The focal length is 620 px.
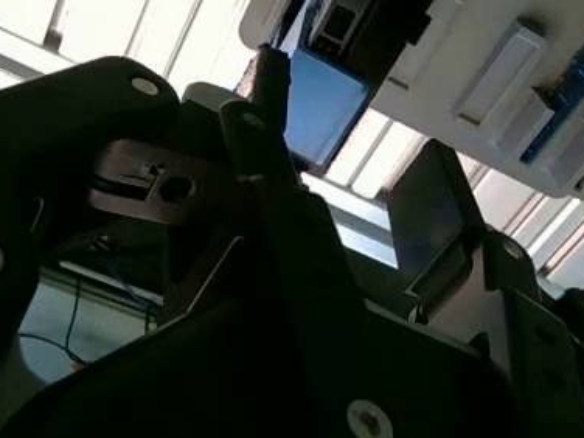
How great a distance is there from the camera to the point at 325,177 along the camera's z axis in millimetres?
355

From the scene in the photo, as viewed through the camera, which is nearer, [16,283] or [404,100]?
[16,283]

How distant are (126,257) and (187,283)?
1.222 metres

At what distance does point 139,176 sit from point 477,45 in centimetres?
23.7

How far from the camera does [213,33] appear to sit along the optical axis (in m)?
0.308

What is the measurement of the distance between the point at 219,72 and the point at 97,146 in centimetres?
23.2

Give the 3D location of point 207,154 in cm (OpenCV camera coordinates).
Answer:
(-1.5, -1.2, 11.0)

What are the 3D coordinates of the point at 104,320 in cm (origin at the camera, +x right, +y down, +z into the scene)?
(-40.8, 22.0, 137.1)

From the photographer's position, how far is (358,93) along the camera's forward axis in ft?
0.508

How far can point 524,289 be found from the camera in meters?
0.113

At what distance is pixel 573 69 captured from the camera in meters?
0.294

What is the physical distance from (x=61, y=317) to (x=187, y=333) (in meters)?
1.398

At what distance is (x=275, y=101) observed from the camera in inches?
5.11

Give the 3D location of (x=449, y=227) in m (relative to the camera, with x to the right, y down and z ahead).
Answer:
(0.033, 0.002, 0.129)

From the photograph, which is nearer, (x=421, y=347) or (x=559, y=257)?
(x=421, y=347)

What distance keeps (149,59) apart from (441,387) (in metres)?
0.273

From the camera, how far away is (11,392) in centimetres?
7.1

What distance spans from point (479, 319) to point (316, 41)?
3.28 inches

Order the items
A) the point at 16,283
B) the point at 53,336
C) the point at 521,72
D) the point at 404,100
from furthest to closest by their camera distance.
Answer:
the point at 53,336
the point at 404,100
the point at 521,72
the point at 16,283

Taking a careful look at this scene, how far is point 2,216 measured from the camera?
74 mm

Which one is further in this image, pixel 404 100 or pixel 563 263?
pixel 563 263

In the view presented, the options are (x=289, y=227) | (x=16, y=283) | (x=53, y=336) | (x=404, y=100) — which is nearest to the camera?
(x=16, y=283)

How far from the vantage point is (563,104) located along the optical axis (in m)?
0.291
